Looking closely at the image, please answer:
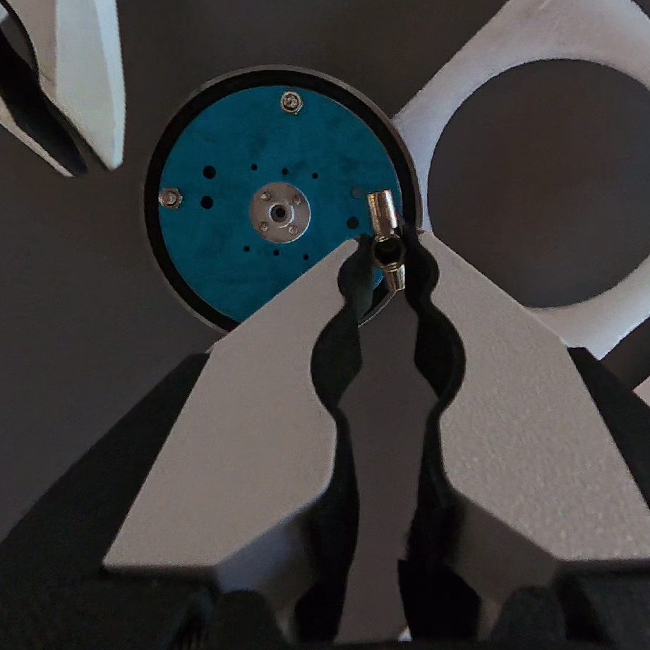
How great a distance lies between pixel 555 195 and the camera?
0.206m

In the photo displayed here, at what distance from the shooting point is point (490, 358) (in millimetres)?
92

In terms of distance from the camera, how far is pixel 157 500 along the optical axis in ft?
0.250

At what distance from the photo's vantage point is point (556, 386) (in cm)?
8.5

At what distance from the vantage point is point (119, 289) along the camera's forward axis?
0.228m

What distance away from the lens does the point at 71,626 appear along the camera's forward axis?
65mm

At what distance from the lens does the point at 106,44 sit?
0.143 m

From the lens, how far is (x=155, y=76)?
208 millimetres

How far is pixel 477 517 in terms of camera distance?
0.069 metres
